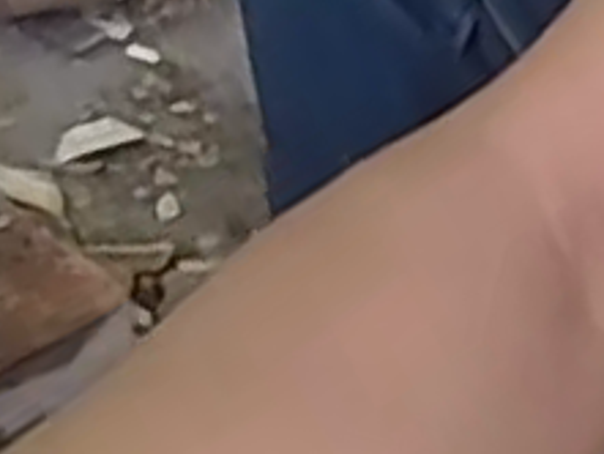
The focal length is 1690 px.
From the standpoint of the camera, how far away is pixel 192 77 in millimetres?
1114

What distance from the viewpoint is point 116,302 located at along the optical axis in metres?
0.866

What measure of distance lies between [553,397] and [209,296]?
74 mm

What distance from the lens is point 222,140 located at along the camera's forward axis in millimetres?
1069

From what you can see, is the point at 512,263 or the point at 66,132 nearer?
the point at 512,263

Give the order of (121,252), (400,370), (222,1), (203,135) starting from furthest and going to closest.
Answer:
(222,1) → (203,135) → (121,252) → (400,370)

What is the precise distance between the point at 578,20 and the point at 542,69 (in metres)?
0.013

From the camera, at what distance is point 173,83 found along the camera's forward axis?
110.6 centimetres

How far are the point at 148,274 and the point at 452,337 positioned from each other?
625 millimetres

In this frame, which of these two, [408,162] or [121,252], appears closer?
[408,162]

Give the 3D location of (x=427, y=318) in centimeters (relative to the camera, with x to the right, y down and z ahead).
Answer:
(2.5, 1.8, 33.4)

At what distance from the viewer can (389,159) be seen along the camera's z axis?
1.229ft

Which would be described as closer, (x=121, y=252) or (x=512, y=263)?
(x=512, y=263)

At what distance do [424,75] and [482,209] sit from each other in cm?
16.5

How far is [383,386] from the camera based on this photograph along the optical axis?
1.067ft

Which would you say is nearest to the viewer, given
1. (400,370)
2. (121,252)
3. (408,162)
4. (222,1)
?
(400,370)

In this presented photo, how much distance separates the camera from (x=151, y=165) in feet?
3.402

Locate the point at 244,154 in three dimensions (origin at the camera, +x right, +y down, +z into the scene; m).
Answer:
(-0.036, -0.045, 1.065)

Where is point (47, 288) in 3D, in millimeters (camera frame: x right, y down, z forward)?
(-129, 31, 856)

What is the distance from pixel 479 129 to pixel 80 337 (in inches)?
20.04

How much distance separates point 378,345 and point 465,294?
23 mm

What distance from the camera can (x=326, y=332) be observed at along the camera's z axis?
1.060 feet

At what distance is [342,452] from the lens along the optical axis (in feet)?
1.033
